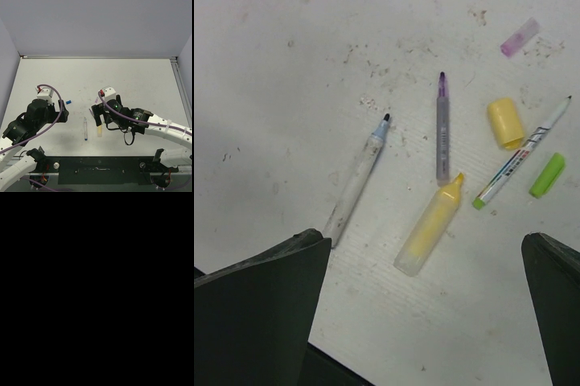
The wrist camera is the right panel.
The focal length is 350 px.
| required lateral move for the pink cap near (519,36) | right |
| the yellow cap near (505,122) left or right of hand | right |
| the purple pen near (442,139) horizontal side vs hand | right |
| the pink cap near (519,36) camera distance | 0.322 meters |
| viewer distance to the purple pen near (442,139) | 0.319 meters |
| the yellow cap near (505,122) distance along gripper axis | 0.163 meters |
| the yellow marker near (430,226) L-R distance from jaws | right 0.003 meters |
